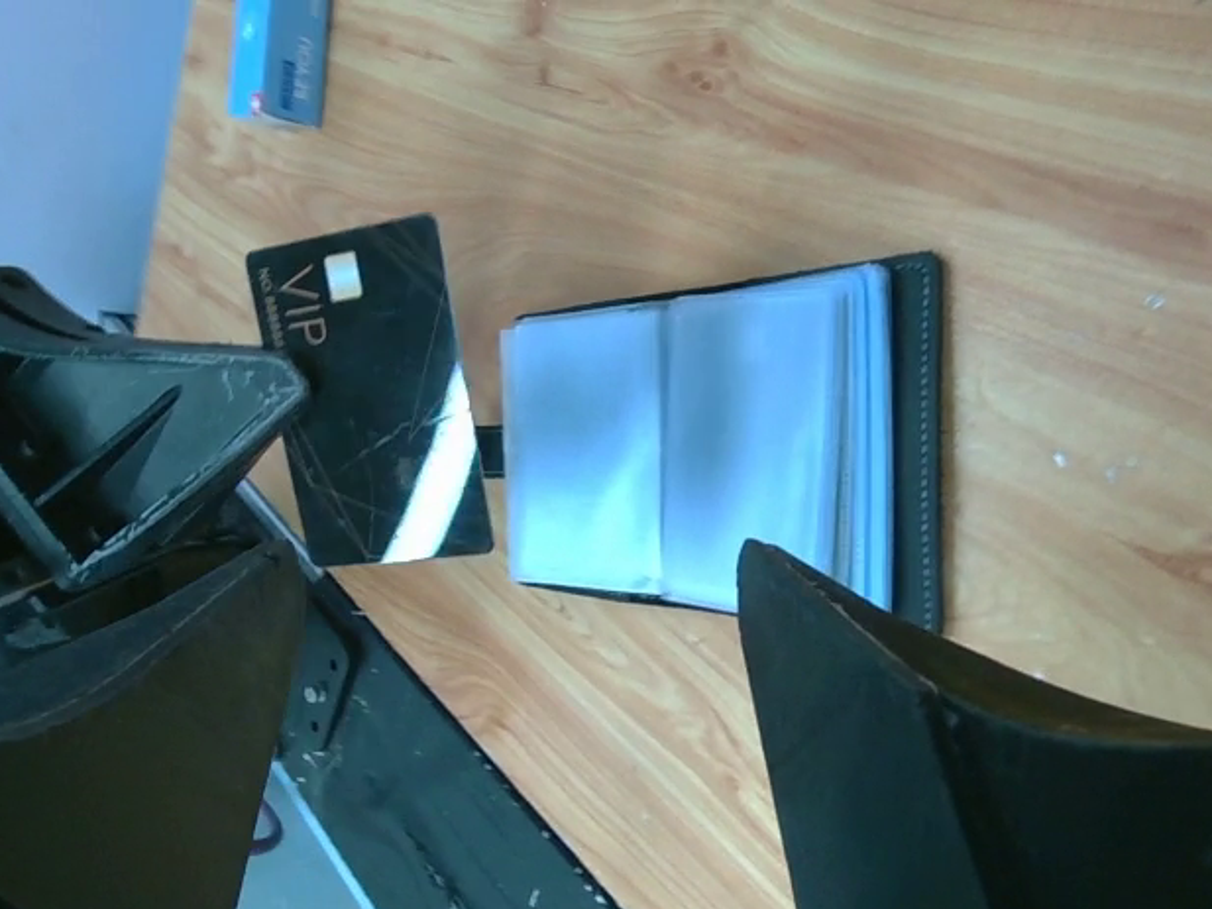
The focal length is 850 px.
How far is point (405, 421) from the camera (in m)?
0.212
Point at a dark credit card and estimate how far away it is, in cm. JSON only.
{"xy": [350, 293], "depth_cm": 20.9}
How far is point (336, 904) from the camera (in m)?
0.433
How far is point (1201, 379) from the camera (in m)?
0.182
